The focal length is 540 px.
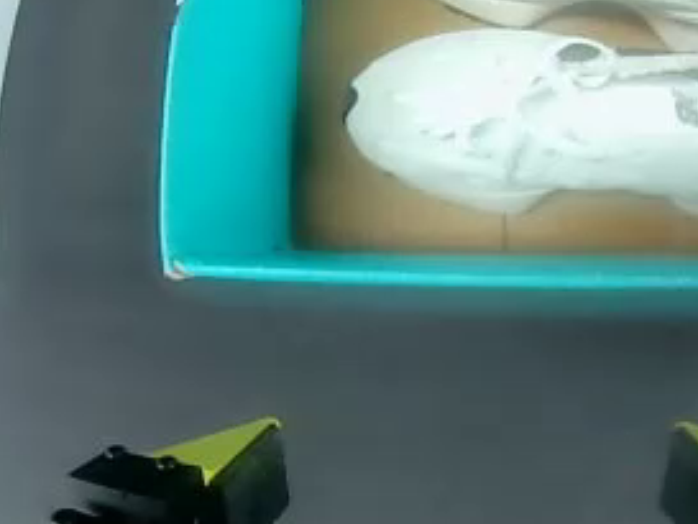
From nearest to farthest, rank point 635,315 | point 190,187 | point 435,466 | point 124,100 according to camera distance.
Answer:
1. point 190,187
2. point 635,315
3. point 435,466
4. point 124,100

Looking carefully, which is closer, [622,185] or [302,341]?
[622,185]

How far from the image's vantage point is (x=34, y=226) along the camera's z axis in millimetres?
428

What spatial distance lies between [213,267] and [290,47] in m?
0.19

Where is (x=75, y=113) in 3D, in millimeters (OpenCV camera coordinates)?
(-243, -119, 412)

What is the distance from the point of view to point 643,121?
22.1cm

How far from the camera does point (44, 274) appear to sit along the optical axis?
0.43m

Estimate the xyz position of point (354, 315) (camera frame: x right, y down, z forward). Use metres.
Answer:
(0.003, 0.036, 0.360)

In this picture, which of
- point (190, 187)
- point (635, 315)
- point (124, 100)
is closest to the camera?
point (190, 187)

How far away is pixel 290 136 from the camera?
1.132 ft

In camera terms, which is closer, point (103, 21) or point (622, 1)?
point (622, 1)

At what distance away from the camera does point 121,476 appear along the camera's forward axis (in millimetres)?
80

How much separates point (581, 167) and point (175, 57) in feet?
0.64

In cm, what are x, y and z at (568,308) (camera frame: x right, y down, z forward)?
(14.0, 3.1, 32.5)

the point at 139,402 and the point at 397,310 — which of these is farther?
the point at 139,402

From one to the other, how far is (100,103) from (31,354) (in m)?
0.23

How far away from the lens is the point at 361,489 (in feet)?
1.20

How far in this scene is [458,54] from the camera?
268mm

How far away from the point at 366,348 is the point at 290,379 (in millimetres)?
61

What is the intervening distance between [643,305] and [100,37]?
0.47m

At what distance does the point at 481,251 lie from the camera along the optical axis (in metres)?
0.33

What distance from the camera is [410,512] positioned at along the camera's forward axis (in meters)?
0.36

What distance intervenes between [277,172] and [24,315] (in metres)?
0.30
